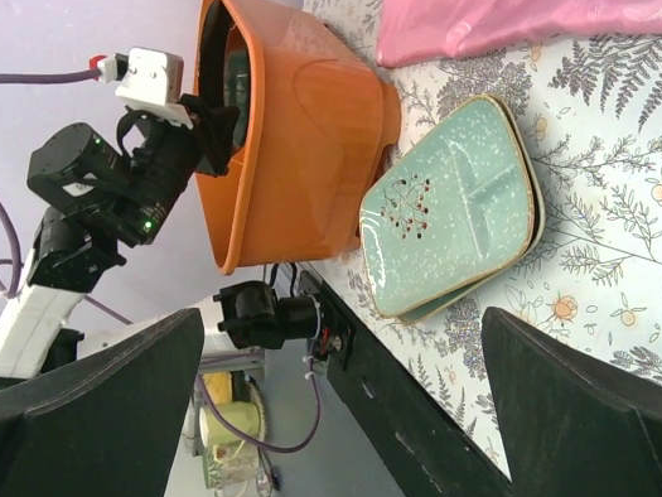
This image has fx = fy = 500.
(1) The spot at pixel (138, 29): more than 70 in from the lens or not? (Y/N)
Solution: N.
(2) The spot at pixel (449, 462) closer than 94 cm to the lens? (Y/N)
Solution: Y.
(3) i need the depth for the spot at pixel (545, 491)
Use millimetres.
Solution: Around 98 mm.
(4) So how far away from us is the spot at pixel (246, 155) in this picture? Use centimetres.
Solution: Estimated at 46.6 cm.
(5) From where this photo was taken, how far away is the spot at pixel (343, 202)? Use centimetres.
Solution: The camera is 56.4 cm from the spot at pixel (343, 202).
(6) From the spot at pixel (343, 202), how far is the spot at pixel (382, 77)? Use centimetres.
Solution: Roughly 15.2 cm in a straight line.
